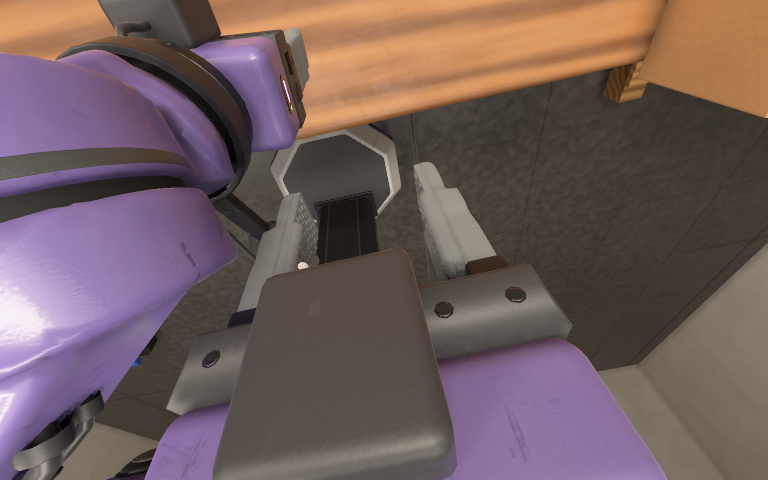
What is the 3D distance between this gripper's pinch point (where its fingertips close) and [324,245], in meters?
0.820

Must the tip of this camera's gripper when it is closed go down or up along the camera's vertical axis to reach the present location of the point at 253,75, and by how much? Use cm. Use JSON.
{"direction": "up", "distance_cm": 5.3}

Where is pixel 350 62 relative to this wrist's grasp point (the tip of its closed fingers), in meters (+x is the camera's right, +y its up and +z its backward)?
(-0.033, 0.216, -0.217)

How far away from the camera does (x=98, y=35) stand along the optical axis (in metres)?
0.328

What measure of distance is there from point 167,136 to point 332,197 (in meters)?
1.067

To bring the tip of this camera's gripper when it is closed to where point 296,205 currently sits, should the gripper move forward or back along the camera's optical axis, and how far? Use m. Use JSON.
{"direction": "back", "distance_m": 0.018}

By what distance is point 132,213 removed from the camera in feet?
0.206

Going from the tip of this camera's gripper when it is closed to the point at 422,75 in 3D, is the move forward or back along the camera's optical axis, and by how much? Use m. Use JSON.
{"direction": "forward", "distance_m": 0.236}

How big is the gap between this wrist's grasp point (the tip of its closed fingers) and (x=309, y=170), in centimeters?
95.4

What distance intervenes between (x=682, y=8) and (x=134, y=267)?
594 mm

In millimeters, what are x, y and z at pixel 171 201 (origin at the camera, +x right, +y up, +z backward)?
(-55, 10, -72)

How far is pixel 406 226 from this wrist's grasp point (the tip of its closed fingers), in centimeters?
145.7

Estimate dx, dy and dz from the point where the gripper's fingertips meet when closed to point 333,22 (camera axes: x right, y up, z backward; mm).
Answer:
(-50, 246, -187)

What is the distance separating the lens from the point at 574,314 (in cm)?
252.2

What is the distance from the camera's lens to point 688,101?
1.278 m

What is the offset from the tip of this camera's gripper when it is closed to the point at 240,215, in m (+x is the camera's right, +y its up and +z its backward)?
(-0.070, -0.009, -0.001)

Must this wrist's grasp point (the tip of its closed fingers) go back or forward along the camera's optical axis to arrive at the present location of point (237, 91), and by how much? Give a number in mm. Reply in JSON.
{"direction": "back", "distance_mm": 24}

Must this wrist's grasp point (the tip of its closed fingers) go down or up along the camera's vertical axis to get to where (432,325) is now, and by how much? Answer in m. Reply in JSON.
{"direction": "down", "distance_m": 0.043}

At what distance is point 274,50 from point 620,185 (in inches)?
79.03

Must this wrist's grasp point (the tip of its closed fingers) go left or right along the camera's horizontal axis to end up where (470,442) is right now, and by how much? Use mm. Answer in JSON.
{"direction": "right", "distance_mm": 27}
